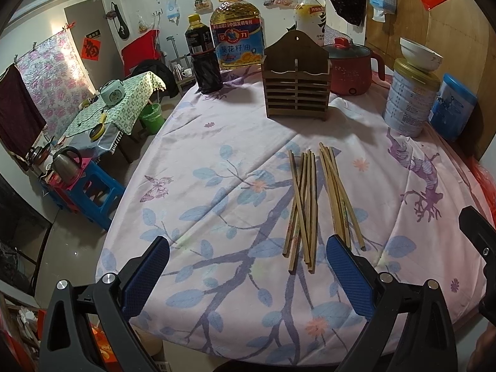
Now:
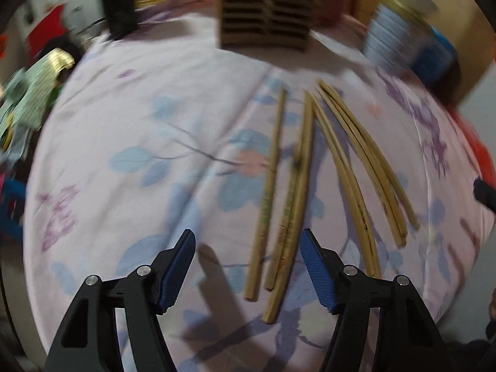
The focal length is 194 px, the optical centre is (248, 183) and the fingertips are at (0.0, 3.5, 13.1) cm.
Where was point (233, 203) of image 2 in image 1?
[244, 201]
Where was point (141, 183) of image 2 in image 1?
[206, 184]
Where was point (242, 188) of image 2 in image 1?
[250, 196]
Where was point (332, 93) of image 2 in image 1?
[325, 153]
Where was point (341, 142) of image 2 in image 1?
[317, 182]
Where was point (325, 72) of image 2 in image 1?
[333, 137]
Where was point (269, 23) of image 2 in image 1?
[297, 102]
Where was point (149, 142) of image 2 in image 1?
[215, 167]
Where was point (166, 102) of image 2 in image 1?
[227, 149]
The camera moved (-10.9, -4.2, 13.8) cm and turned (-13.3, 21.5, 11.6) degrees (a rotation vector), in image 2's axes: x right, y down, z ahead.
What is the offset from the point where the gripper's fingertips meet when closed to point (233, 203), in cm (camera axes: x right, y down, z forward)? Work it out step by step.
Same point in image 1: (244, 201)
Lens distortion: small
Without the rotation = (244, 201) rotated by (13.3, -21.5, -11.6) degrees = (166, 164)
Parallax in x = 166 - 233 = -67 px
Pixels from centre = 166 - 248 = -82 px
Depth = (focal length * move right - pixels from centre * move ahead) / parallax = (194 * (-10.9) - (-82) * 13.8) / (-67) = (-2114.6 - (-1131.6)) / (-67) = -983 / (-67) = 14.7 cm
Right of the camera = (x - centre x) * depth / focal length = (233 - 248) * 14.7 / 194 = -1.1 cm
Down from the camera = (y - centre y) * depth / focal length = (203 - 183) * 14.7 / 194 = 1.5 cm
From the fingertips = (right, down, depth) - fingertips = (-1.1, 1.5, 14.7) - (0.0, 3.5, 13.1) = (-1.1, -2.0, 1.6) cm
Would the fingertips close on that exact spot? no
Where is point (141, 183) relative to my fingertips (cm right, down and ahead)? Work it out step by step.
Same point in image 1: (206, 184)
Lens distortion: significant, but it mostly cancels in the depth
Without the rotation = (206, 184) rotated by (13.3, -21.5, -11.6) degrees = (113, 153)
Parallax in y = 153 - 183 = -30 px
Pixels from centre = 153 - 183 = -30 px
Depth = (focal length * move down - pixels from centre * move ahead) / parallax = (194 * (-4.2) - (-30) * 13.8) / (-30) = (-814.8 - (-414)) / (-30) = -400.8 / (-30) = 13.4 cm
Right of the camera: about -8.3 cm
Down from the camera: about 0.0 cm
From the fingertips = (right, down, depth) - fingertips = (-8.3, 0.0, 13.4) - (0.0, 3.5, 13.1) = (-8.3, -3.5, 0.3) cm
Would the fingertips close on that exact spot? no
